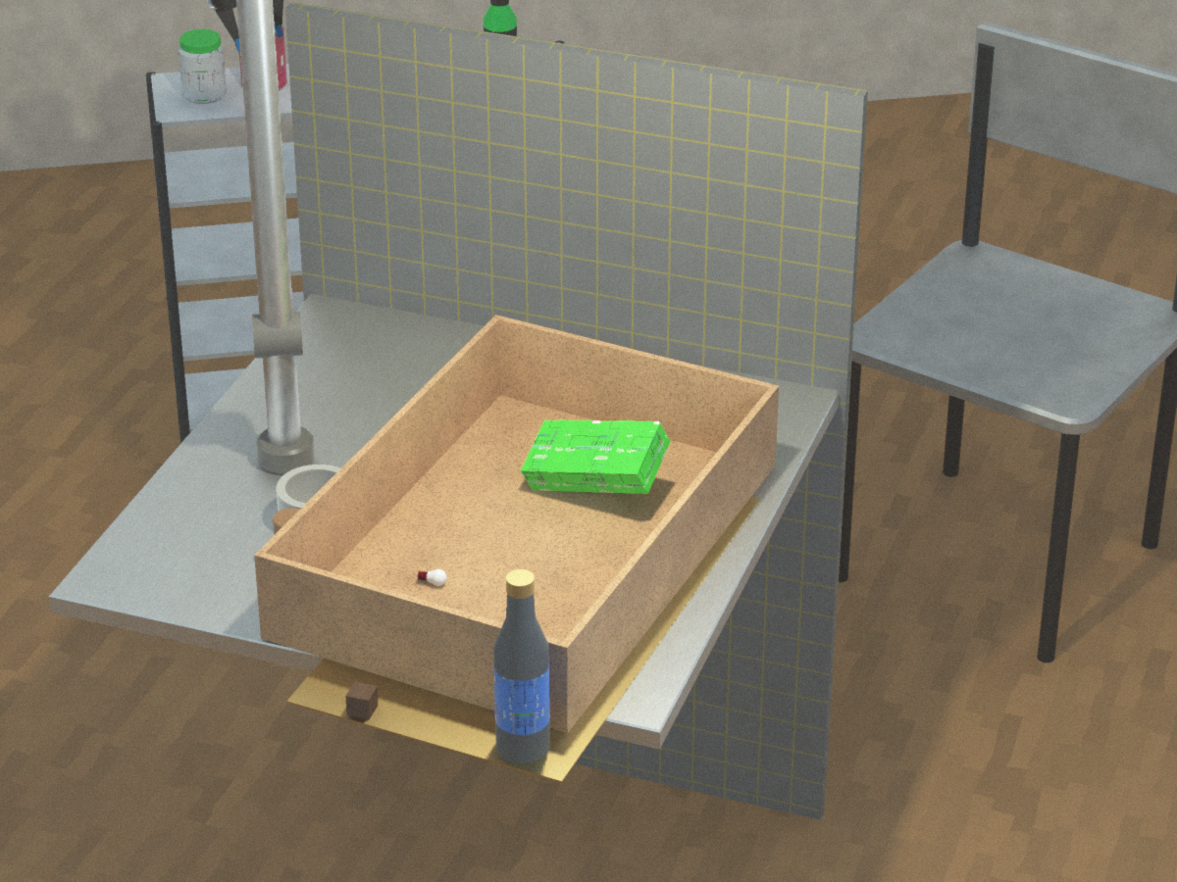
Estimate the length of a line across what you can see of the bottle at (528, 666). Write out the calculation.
Real span ≈ 5.8 cm
Edge pixels: (494, 666), (548, 666)
Span in pixels = 548 - 494 = 54 px
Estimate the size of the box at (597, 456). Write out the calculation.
Real span ≈ 17.6 cm
Edge pixels: (528, 454), (662, 458)
Span in pixels = √((662 - 528)² + (458 - 454)²) = 134 px
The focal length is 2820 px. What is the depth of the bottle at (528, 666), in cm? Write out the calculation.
Depth = focal length · real span / span in pixels = 2820 · 5.8 / 54 = 302.9 cm
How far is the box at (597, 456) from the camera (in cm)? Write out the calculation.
Depth = focal length · real span / span in pixels = 2820 · 17.6 / 134 = 370.4 cm
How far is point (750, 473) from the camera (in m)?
3.525
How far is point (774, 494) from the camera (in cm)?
355.7
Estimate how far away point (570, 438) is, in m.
3.533
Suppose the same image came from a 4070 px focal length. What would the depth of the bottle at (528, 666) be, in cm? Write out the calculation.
Depth = focal length · real span / span in pixels = 4070 · 5.8 / 54 = 437.1 cm
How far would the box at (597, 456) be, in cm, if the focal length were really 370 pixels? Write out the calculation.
Depth = focal length · real span / span in pixels = 370 · 17.6 / 134 = 48.6 cm
